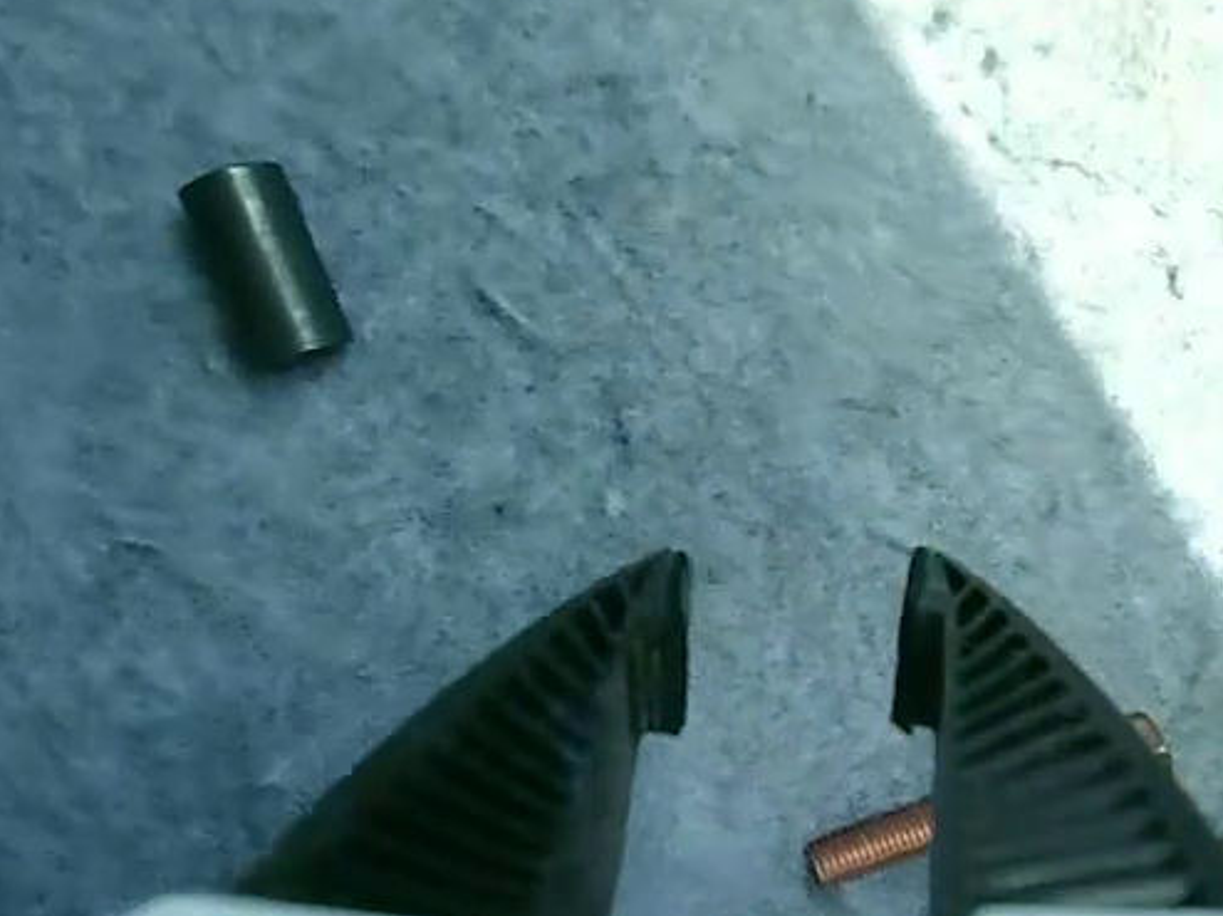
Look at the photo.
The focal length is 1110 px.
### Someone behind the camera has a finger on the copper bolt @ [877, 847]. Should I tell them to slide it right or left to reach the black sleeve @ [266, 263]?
left

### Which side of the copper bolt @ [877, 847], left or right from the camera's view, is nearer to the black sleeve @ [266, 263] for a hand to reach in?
left

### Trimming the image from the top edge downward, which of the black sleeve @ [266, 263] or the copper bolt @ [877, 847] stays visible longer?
the copper bolt

